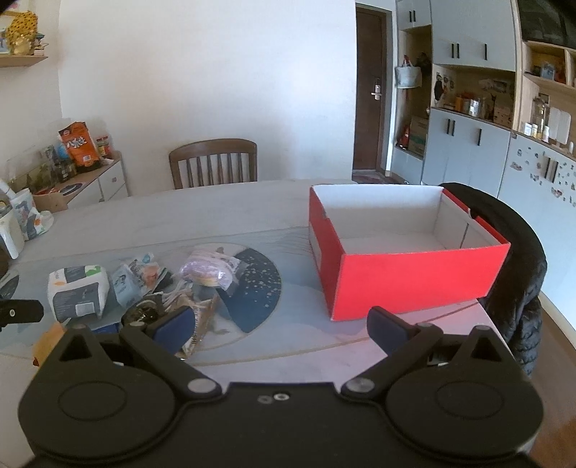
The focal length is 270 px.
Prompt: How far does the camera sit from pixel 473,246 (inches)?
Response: around 15.0 inches

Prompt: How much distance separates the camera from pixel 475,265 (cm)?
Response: around 30.2 centimeters

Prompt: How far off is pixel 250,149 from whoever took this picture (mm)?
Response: around 1259 millimeters

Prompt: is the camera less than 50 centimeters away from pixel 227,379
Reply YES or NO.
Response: YES

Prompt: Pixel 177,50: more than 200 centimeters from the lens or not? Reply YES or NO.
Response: NO

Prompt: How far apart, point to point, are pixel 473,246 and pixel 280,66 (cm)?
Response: around 120.5 centimeters

